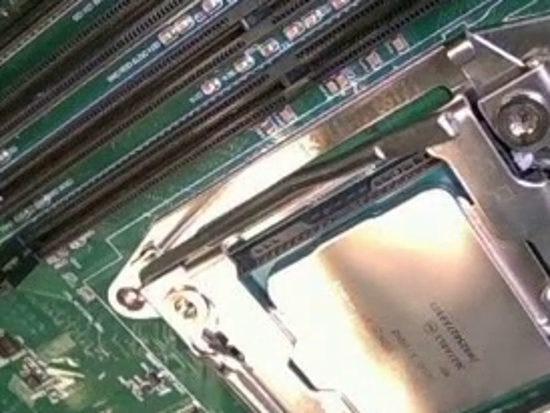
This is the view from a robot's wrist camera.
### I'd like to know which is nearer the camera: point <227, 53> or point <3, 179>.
Point <227, 53> sits closer.

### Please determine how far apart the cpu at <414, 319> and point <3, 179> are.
Looks like 7.6 cm.

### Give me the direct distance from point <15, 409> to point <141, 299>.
Looks like 4.7 cm.

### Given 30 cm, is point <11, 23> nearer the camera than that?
Yes

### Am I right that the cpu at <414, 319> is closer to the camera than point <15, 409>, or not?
Yes

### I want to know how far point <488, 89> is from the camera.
Its depth is about 11.9 cm.

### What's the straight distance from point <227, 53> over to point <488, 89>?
Roughly 4.1 cm in a straight line.

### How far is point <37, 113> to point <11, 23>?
Approximately 1.5 cm.

